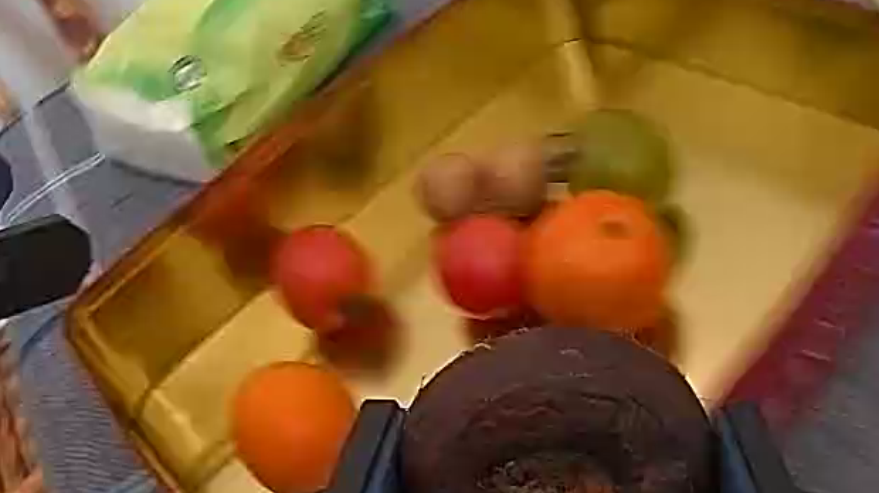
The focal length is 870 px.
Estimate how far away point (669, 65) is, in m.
0.34
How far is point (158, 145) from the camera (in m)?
0.35
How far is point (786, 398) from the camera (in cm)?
20.2
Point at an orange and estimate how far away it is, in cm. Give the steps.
Pixel: (600, 258)
Edge pixels: (524, 248), (667, 268)
Size in pixels = sqrt((667 - 524)^2 + (268 - 248)^2) = 144 px
Actual size ≈ 3.9 cm
Distance = focal length * actual size / size in pixels = 870 * 3.9 / 144 = 23.6 cm
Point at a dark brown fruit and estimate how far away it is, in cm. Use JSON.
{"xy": [560, 451], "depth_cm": 10.4}
